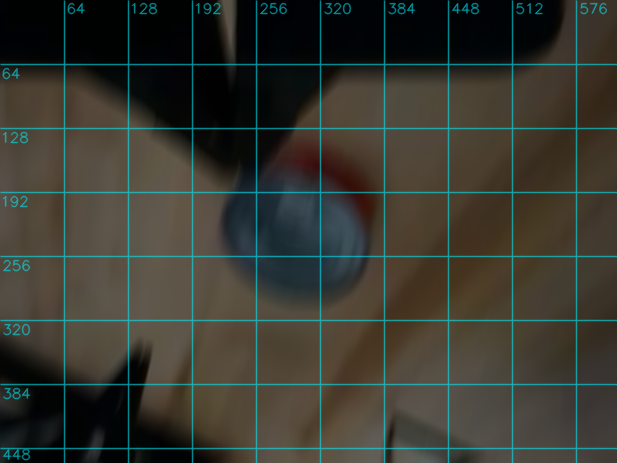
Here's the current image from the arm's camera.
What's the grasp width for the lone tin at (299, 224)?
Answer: Roughly 3.2 inches.
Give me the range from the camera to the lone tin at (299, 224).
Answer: Roughly 9.0 inches.
